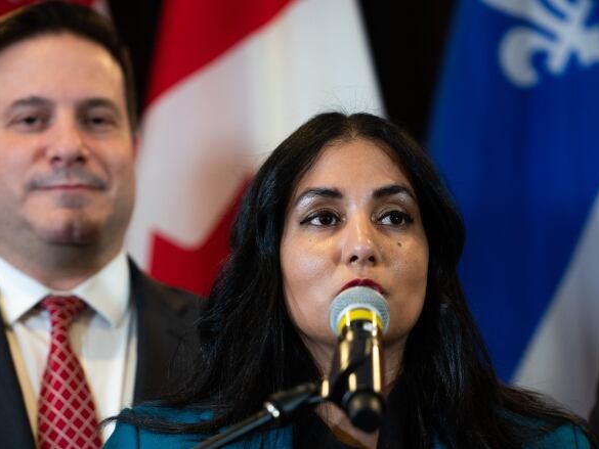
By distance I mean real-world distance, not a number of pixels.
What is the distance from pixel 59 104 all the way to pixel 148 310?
51cm

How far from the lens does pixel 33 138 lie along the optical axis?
17.3 feet

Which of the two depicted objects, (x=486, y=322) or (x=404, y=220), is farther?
(x=486, y=322)

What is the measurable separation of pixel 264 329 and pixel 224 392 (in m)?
0.13

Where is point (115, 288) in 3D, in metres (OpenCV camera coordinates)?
(-0.42, 0.15, 5.30)

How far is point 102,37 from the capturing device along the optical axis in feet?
18.5

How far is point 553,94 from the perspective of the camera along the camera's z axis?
6.66 m

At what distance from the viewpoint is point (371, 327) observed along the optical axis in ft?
10.1

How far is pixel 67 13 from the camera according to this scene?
5636 mm

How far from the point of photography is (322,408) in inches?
157

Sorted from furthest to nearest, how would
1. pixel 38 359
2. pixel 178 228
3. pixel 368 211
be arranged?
pixel 178 228 > pixel 38 359 > pixel 368 211

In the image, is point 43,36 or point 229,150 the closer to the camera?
point 43,36

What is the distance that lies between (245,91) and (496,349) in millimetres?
1035

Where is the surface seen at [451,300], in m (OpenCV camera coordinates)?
(0.27, 0.13, 4.19)

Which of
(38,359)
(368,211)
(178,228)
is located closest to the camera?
(368,211)

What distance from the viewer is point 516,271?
6485 millimetres

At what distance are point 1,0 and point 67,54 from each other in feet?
4.12

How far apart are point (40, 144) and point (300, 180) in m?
1.34

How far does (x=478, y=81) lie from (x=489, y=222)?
1.41 feet

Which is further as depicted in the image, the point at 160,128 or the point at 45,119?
the point at 160,128

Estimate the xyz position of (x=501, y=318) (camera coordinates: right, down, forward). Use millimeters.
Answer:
(554, 259, 6461)

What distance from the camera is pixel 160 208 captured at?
6.46 m

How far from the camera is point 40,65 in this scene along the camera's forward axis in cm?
540
